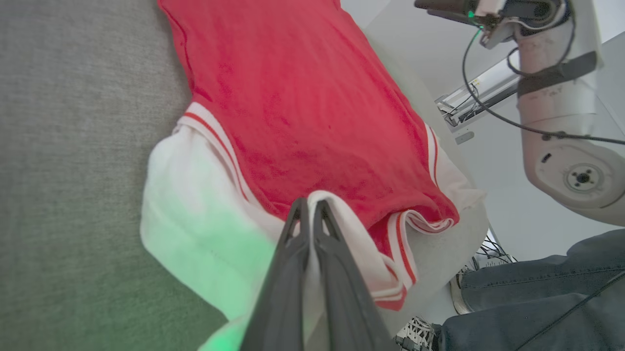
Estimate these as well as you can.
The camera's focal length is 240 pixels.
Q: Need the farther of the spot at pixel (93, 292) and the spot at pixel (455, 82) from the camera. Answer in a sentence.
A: Between the spot at pixel (93, 292) and the spot at pixel (455, 82), the object deeper in the scene is the spot at pixel (455, 82).
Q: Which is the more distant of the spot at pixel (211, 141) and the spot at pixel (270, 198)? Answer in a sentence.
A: Depth comparison of the spot at pixel (211, 141) and the spot at pixel (270, 198): the farther is the spot at pixel (270, 198).
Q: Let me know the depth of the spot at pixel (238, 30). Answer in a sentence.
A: The distance from the camera to the spot at pixel (238, 30) is 7.2 inches.
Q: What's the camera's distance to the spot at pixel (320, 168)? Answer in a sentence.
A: Relative to the camera, the spot at pixel (320, 168) sits at a depth of 7.1 inches.
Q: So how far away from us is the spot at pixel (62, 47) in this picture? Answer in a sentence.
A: The camera's distance to the spot at pixel (62, 47) comes out to 4.4 inches.
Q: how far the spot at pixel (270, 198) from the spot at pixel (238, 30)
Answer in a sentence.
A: Measured in 3D, the distance from the spot at pixel (270, 198) to the spot at pixel (238, 30) is 5.3 inches.
